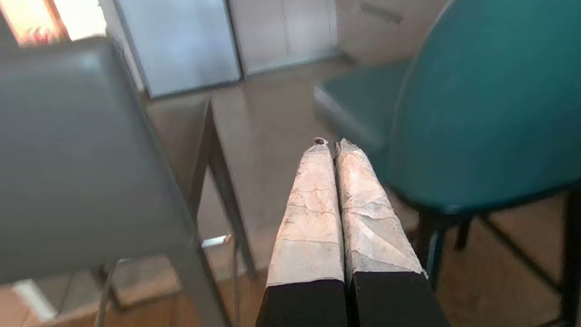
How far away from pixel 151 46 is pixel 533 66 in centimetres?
238.2

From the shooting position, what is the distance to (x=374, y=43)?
2024 mm

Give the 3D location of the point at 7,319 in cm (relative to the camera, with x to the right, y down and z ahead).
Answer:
(-83.2, 45.9, 107.7)

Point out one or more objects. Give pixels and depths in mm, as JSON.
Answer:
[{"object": "teal stool", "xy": [521, 85], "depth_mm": 314}]

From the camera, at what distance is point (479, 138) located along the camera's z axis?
1.165 ft

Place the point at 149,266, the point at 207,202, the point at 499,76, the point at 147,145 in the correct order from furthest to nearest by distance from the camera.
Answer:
the point at 207,202, the point at 149,266, the point at 147,145, the point at 499,76

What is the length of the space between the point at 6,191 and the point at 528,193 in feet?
1.875

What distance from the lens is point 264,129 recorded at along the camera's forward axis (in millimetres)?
1906

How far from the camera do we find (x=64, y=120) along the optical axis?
0.346m

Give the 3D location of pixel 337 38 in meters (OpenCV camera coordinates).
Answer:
(0.345, -0.886, 2.640)

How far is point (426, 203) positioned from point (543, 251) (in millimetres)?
834

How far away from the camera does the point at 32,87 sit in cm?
32.8

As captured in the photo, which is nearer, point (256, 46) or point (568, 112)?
point (568, 112)

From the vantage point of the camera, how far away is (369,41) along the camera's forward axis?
210.4 centimetres

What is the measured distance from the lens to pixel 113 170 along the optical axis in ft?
1.245

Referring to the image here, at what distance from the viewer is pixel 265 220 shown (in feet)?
4.257

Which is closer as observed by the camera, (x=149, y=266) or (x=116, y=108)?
(x=116, y=108)

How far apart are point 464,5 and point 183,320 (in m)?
0.994
